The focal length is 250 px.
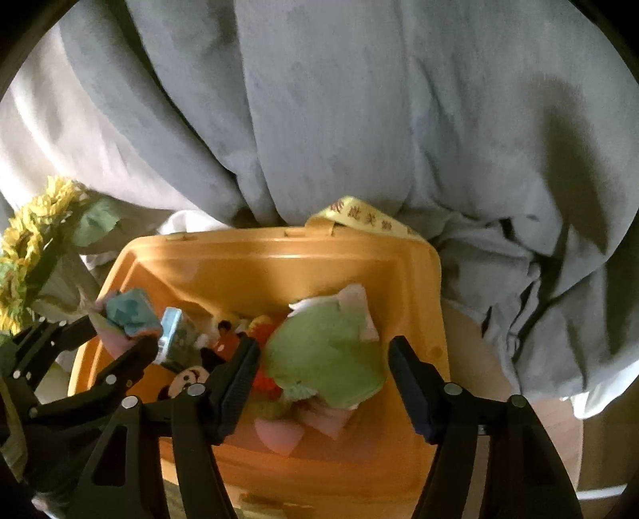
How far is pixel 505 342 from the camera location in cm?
23.8

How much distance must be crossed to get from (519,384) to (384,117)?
321 mm

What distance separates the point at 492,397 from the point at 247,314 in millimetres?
313

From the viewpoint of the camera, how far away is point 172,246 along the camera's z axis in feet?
0.65

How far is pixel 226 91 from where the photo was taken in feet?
0.48

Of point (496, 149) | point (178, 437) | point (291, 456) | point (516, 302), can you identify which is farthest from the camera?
point (516, 302)

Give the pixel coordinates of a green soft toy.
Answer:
(323,351)

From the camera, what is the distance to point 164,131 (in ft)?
0.53

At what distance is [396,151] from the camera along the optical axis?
17.2 centimetres

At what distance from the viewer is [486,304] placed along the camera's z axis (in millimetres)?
250

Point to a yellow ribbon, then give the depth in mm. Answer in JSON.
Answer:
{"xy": [360, 217], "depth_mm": 161}

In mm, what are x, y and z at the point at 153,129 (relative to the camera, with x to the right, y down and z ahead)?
(-155, -133, 156)

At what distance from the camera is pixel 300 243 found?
0.603ft

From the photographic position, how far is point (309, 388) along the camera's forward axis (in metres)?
0.16

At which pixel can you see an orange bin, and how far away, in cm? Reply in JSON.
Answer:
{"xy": [287, 260], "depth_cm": 19.4}

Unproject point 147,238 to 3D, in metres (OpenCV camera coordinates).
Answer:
(-0.181, -0.037, 0.204)

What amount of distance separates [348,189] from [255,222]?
5.31 inches

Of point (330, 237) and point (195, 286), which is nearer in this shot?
point (330, 237)

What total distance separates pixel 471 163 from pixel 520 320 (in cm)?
20.4

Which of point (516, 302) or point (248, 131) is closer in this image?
point (248, 131)
